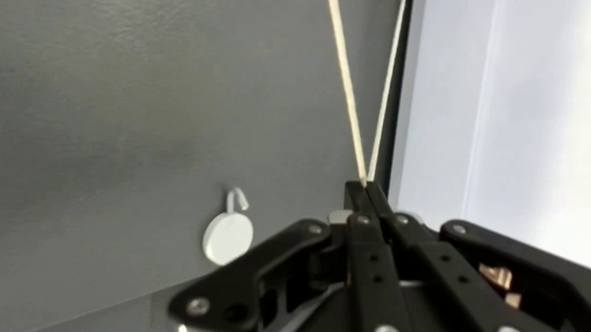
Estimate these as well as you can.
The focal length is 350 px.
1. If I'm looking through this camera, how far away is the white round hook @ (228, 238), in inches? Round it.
9
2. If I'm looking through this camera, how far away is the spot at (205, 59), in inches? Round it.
8
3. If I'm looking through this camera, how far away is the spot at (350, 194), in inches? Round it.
6
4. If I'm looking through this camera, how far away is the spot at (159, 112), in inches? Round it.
7
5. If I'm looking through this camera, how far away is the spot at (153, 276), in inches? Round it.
8
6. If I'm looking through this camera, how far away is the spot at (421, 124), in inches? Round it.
12
